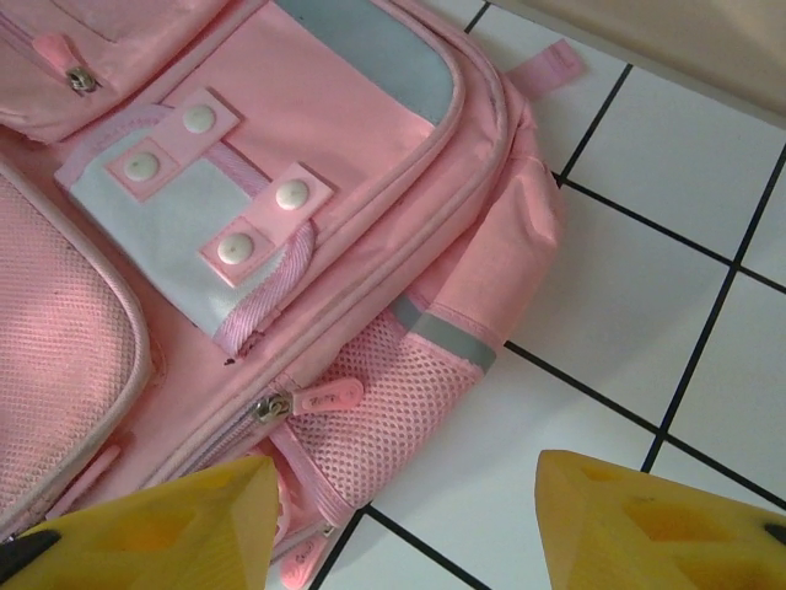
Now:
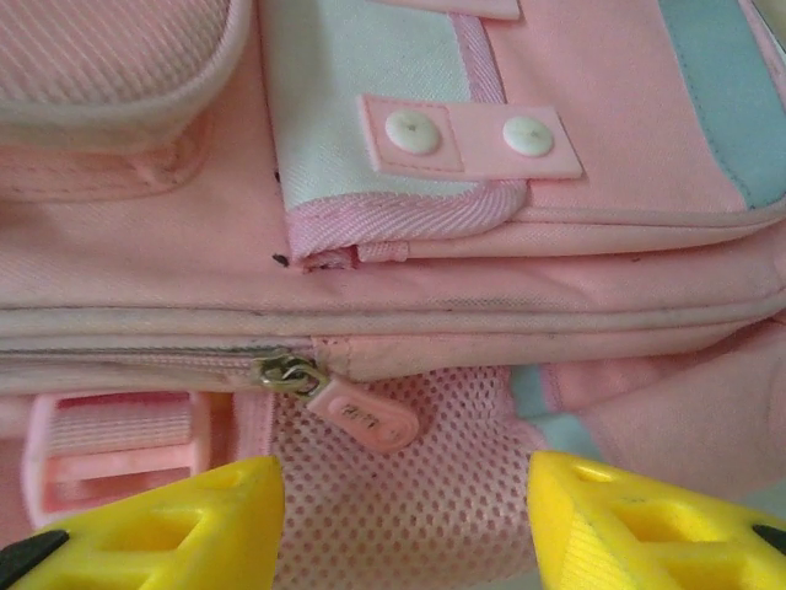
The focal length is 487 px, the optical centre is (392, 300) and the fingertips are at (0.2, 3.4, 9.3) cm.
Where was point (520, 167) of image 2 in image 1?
[301, 216]
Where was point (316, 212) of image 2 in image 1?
[224, 331]
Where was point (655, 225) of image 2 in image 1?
[392, 181]
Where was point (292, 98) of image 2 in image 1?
[168, 283]
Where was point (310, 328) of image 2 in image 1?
[262, 382]
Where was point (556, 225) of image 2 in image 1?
[339, 230]
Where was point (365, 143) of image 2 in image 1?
[218, 276]
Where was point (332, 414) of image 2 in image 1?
[308, 409]
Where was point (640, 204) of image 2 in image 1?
[379, 175]
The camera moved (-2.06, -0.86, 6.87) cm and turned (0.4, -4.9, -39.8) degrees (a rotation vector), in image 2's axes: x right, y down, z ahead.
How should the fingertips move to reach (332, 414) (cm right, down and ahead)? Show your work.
Same point in image 1: (308, 409)
Lens distortion: small
With the camera's turn undone = (308, 409) rotated by (-0.4, 4.9, 39.8) degrees = (297, 346)
Shift in y = 346 - 414 = -68 px
Pixels from centre = 346 - 300 = 46 px
Depth = (focal length · move down - pixels from centre · move ahead) / shift = (487 · (-0.86) - 46 · 6.87) / (-68) = (-418.82 - 316.02) / (-68) = -734.84 / (-68) = 10.8 cm
Right of the camera = (x - centre x) · depth / focal length = (332 - 392) · 10.8 / 487 = -1.3 cm
Down from the camera = (y - centre y) · depth / focal length = (414 - 300) · 10.8 / 487 = 2.5 cm
From the fingertips = (right, down, depth) - fingertips = (-1.3, 2.5, 10.8) - (0.2, 3.4, 9.3) = (-1.5, -0.9, 1.5) cm
Between the fingers? no
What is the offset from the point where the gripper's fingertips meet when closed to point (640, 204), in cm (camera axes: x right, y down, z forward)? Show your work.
Same point in image 1: (379, 175)
Lens distortion: small
With the camera's turn undone = (379, 175) rotated by (-0.4, 4.9, 39.8) degrees = (500, 212)
Shift in x = 500 - 640 = -140 px
Pixels from centre = 500 - 392 = 108 px
Depth = (focal length · move right - pixels from centre · move ahead) / shift = (487 · (-2.06) - 108 · 6.87) / (-140) = (-1003.22 - 741.96) / (-140) = -1745.18 / (-140) = 12.5 cm
Right of the camera = (x - centre x) · depth / focal length = (640 - 392) · 12.5 / 487 = 6.4 cm
Down from the camera = (y - centre y) · depth / focal length = (204 - 300) · 12.5 / 487 = -2.5 cm
From the fingertips = (right, down, depth) - fingertips = (6.4, -2.5, 12.5) - (0.2, 3.4, 9.3) = (6.2, -5.9, 3.2) cm
Between the fingers? no
